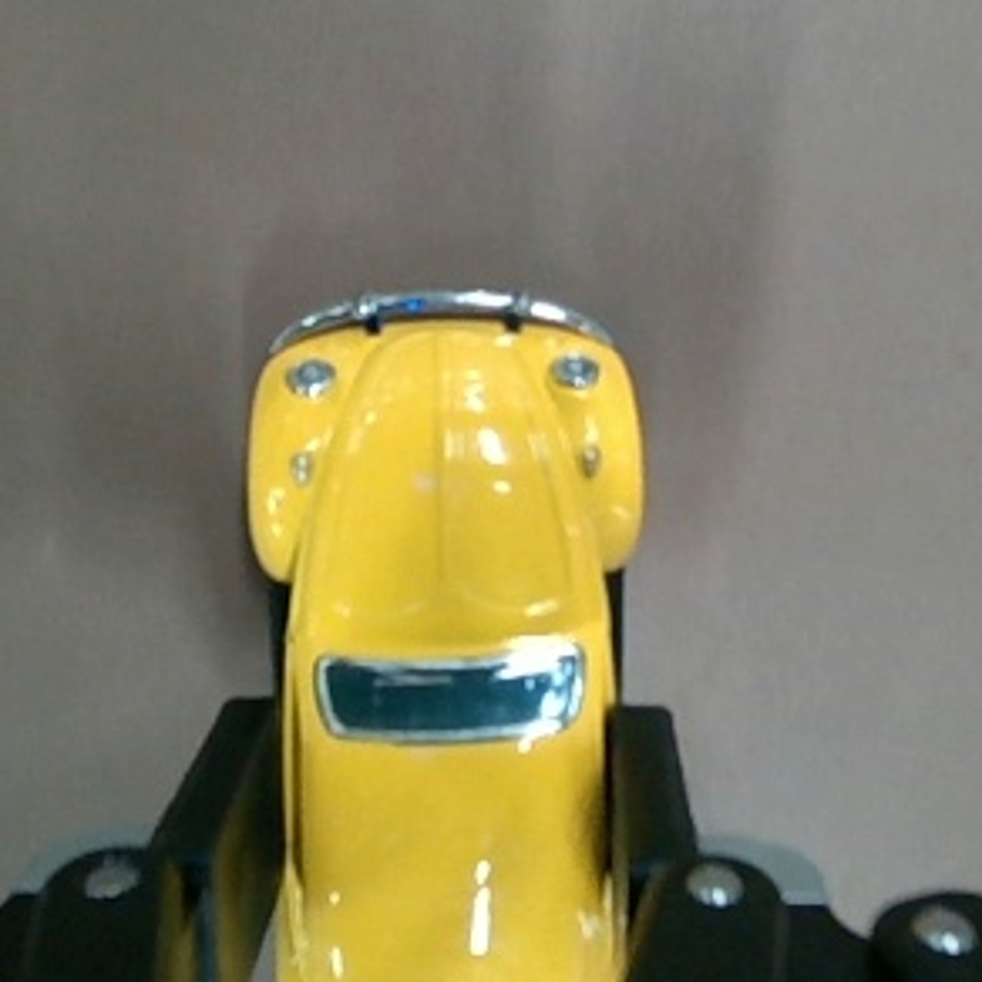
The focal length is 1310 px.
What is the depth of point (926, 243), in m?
0.17
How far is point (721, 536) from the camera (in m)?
0.17
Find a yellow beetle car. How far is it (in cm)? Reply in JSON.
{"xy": [445, 442], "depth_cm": 13.6}
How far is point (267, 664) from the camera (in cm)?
16.8
